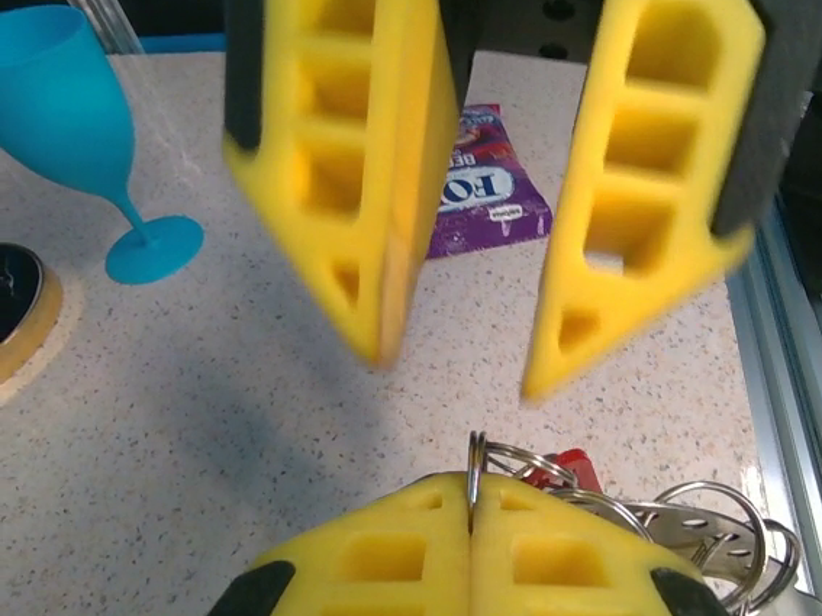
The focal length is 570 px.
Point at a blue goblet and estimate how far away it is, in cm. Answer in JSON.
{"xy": [73, 112], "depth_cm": 31.6}
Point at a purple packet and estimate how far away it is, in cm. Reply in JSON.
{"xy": [486, 192], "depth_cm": 40.3}
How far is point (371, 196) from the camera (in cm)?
7.7
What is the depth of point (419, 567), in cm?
7.3
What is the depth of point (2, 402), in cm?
35.3
